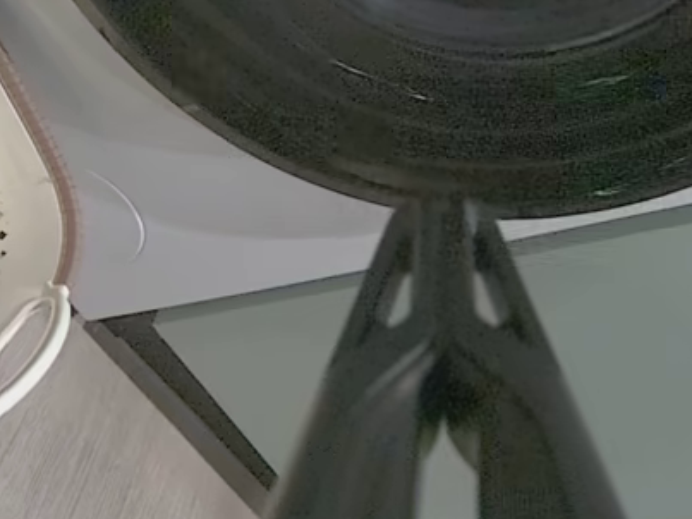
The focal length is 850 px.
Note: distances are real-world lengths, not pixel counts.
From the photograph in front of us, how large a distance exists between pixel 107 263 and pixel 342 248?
18.7 centimetres

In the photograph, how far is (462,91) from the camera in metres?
0.47

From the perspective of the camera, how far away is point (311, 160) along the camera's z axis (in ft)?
1.62

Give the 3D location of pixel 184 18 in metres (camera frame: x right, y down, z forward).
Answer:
(-0.088, -0.129, 0.449)

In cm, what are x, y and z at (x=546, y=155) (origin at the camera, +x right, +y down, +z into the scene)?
(11.3, -5.7, 47.1)

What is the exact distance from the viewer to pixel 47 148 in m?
0.53

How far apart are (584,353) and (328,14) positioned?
340 mm

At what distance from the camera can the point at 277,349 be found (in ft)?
2.35

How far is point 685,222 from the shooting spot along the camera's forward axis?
1.741ft

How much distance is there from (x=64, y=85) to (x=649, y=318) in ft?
1.41

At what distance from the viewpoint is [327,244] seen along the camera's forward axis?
60.9 cm

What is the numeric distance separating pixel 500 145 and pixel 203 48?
0.17m

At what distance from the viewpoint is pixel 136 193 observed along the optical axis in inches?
23.70

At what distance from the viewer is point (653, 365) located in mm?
647

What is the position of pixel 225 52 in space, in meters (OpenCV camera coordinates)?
(-0.067, -0.113, 0.461)

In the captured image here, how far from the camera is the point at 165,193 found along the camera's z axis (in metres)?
0.60
